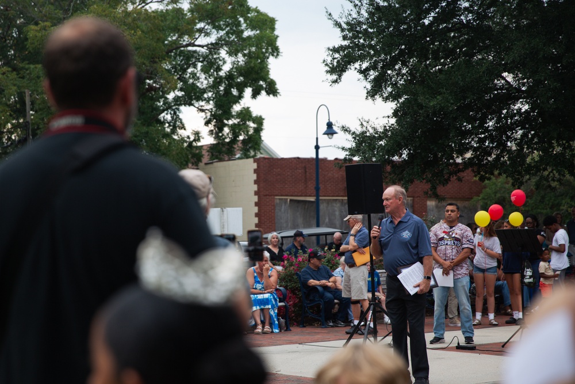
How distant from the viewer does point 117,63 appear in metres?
1.91

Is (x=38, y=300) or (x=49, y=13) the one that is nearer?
(x=38, y=300)

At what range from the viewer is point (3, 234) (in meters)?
1.84

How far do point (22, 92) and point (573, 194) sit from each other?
24216 millimetres

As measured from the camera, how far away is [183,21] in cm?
3222

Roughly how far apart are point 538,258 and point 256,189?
20.9m

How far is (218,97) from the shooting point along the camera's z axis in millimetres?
35344

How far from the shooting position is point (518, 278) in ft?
45.1

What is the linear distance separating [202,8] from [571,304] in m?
32.2

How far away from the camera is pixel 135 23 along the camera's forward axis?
26.8m

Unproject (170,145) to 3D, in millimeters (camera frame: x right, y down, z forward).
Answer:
(-4982, -1959, 31094)

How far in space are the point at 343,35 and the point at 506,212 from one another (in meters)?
21.4

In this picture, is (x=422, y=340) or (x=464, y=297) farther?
(x=464, y=297)

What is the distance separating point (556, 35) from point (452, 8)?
3.22 metres

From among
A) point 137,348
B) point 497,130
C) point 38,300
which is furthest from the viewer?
point 497,130

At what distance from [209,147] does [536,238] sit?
27020mm

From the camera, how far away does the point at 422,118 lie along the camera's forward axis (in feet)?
57.9

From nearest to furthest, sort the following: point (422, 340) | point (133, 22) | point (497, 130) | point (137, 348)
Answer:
point (137, 348) < point (422, 340) < point (497, 130) < point (133, 22)

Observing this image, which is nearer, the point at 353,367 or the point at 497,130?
the point at 353,367

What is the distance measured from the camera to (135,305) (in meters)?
1.28

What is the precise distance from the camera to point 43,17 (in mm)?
27922

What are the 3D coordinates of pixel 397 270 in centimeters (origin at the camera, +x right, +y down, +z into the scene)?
(117, 84, 783)

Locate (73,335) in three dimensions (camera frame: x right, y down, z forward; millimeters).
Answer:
(-530, 355, 1812)
